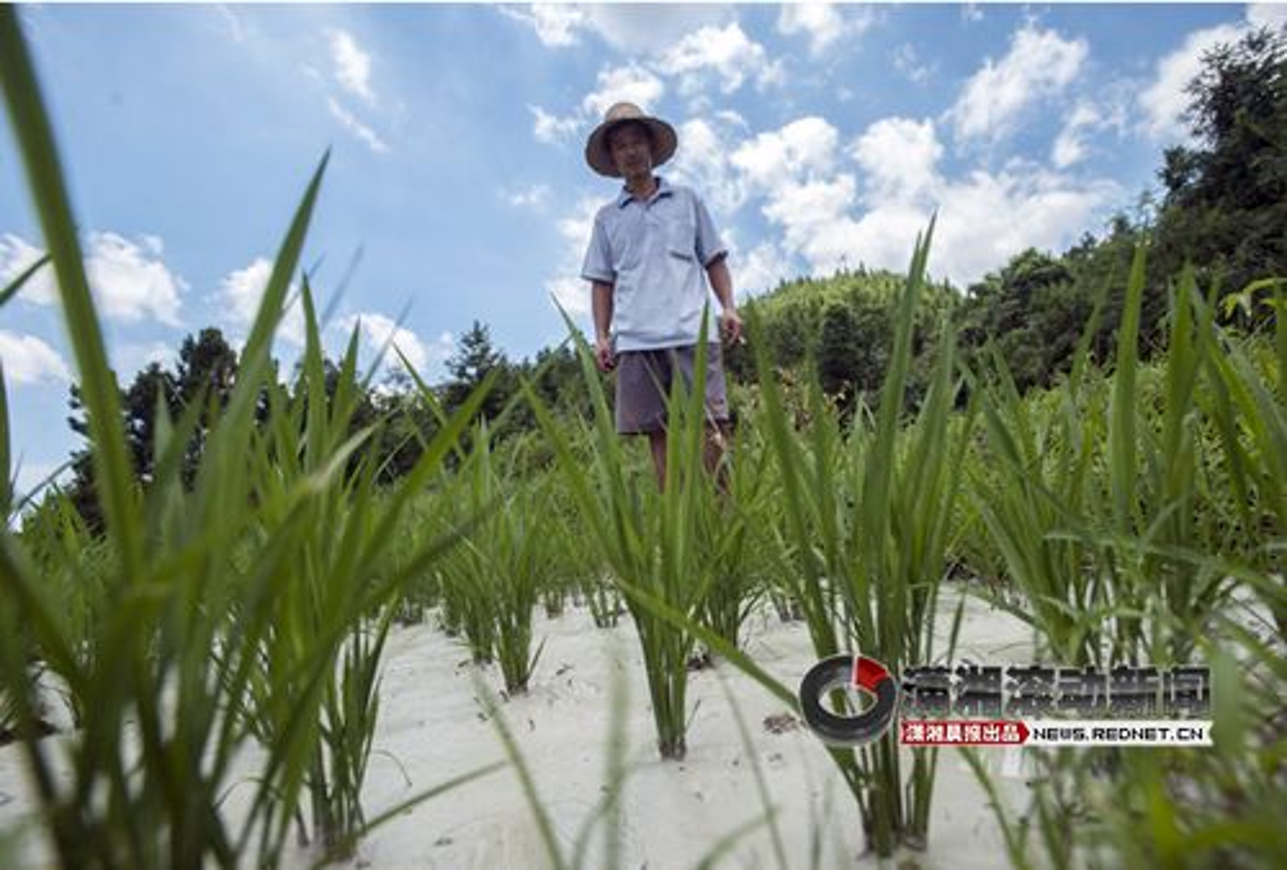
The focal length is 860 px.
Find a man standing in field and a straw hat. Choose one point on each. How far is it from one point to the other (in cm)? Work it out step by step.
Man standing in field: pixel (655, 284), depth ~ 291.1 cm
Straw hat: pixel (621, 117), depth ~ 301.2 cm
Gap in the image plane ~ 61.4 cm
Depth gap = 301.2 - 291.1 = 10.1 cm
Total distance = sqrt(gap in the image plane**2 + depth gap**2) = sqrt(61.4**2 + 10.1**2) = 62.2 cm
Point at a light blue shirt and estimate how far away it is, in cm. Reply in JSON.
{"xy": [655, 266], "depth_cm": 294.2}
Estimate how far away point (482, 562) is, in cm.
165.4
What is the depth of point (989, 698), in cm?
104.3
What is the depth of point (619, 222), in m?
3.056
